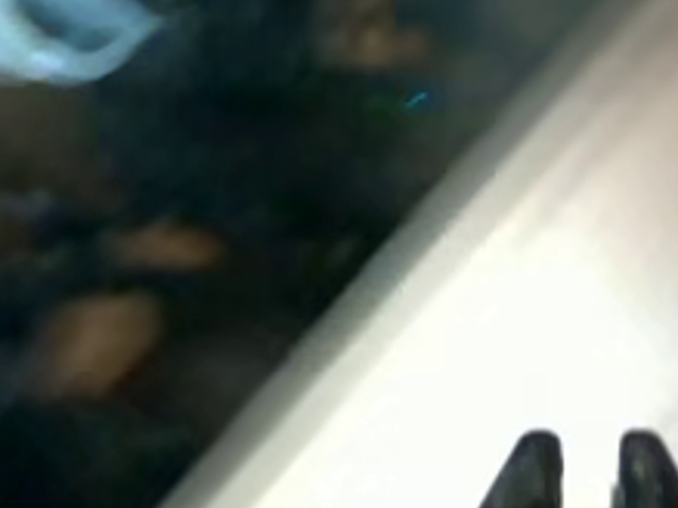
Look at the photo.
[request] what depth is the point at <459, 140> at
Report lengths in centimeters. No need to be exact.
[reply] 74
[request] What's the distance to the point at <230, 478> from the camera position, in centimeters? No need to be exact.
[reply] 71
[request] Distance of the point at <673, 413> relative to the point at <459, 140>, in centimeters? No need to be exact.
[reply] 26
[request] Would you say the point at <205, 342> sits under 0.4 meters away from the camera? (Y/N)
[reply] N
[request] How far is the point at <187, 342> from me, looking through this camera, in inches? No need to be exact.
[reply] 31
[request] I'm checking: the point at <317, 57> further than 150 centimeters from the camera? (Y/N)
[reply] N
